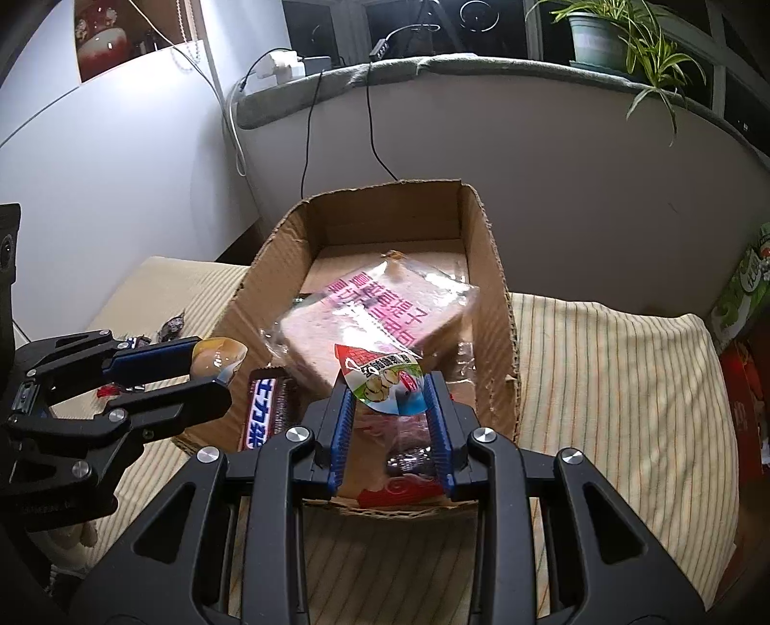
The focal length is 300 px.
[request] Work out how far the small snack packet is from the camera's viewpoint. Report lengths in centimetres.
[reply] Approx. 10.6 cm
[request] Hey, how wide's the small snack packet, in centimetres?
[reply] Approx. 3.0 cm
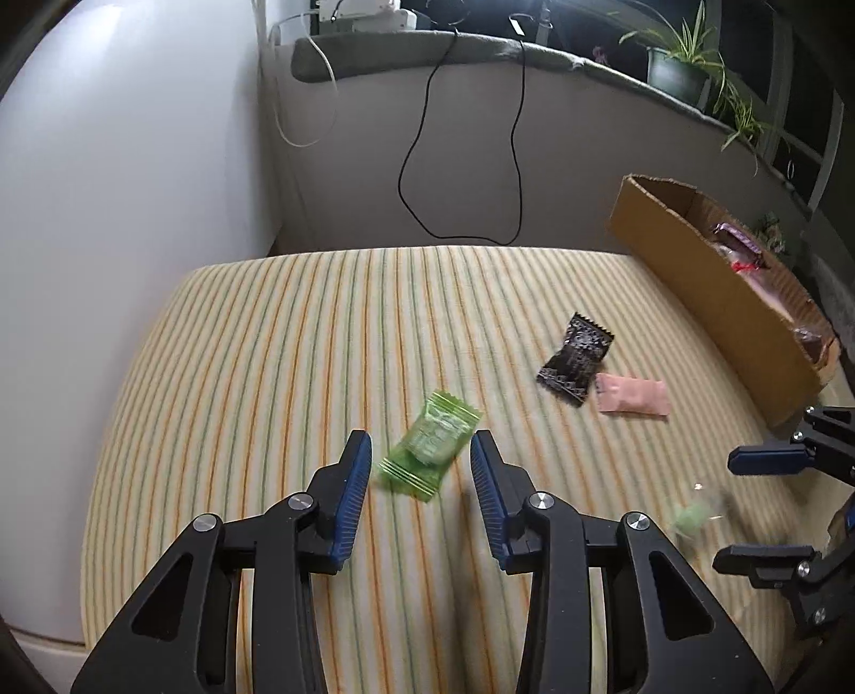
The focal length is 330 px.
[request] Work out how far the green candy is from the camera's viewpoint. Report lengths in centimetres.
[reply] Approx. 13.5 cm
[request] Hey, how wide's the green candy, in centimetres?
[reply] Approx. 2.4 cm
